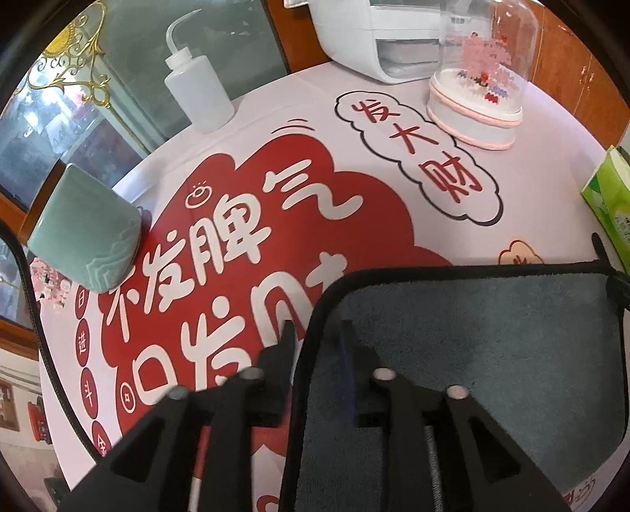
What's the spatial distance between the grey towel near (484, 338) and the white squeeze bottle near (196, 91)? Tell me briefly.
roughly 368 mm
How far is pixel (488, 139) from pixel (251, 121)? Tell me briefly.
Somewhere around 267 mm.
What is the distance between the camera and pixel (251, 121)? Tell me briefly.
Looks like 256 mm.
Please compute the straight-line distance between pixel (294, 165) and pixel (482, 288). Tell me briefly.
Approximately 179 mm.
